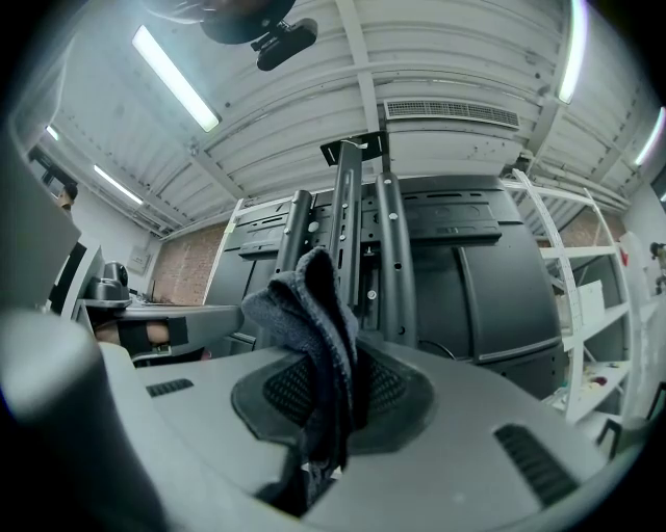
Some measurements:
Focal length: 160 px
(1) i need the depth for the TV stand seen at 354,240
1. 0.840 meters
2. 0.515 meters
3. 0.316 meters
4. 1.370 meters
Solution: 3
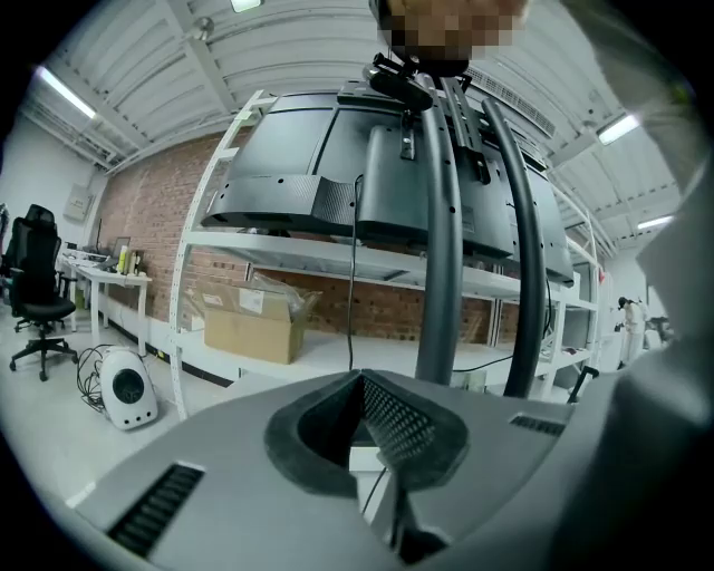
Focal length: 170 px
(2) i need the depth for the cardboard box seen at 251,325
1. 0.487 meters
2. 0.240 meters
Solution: 1
